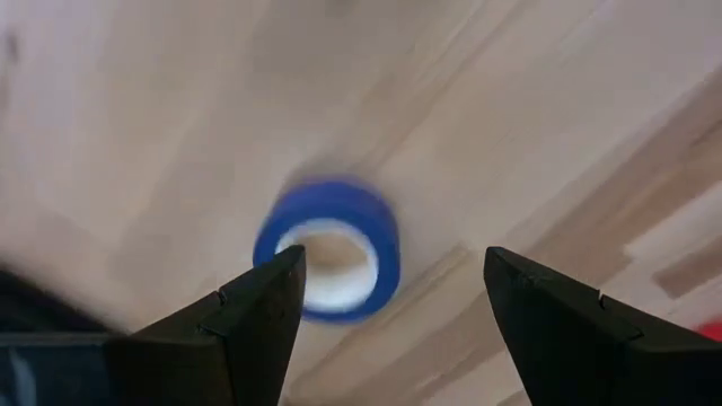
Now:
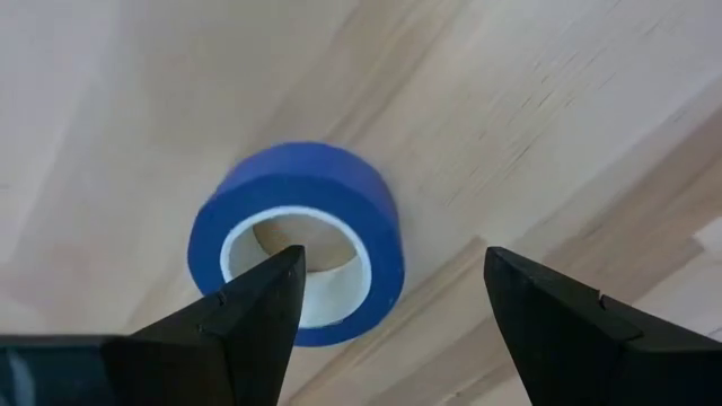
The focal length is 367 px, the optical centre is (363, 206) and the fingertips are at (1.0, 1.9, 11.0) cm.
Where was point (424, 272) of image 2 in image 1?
[418, 270]
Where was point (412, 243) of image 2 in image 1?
[407, 247]
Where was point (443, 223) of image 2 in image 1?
[434, 231]
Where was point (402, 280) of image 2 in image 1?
[398, 277]
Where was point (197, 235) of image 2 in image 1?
[259, 247]
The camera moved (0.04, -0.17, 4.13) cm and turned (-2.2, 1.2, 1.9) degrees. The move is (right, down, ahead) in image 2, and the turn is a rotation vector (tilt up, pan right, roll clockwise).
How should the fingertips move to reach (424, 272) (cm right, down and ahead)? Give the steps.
In image 1: (418, 270)
Lens distortion: small
Without the rotation = (418, 270) rotated by (2.2, -1.2, -1.9) degrees = (412, 254)
Shift in y = 254 - 272 = -18 px
Pixels from centre = 254 - 206 = 48 px
Depth = (focal length × move down - pixels from centre × move ahead) / shift = (367 × (-0.17) - 48 × 4.13) / (-18) = (-62.39 - 198.24) / (-18) = -260.63 / (-18) = 14.5 cm
Right of the camera = (x - centre x) × depth / focal length = (424 - 363) × 14.5 / 367 = 2.4 cm
Down from the camera = (y - centre y) × depth / focal length = (272 - 206) × 14.5 / 367 = 2.6 cm
Offset = (right, down, depth) - fingertips = (2.4, 2.6, 14.5) - (1.0, 1.9, 11.0) = (1.4, 0.7, 3.5) cm
If I closed now, would that point be between the fingertips? no
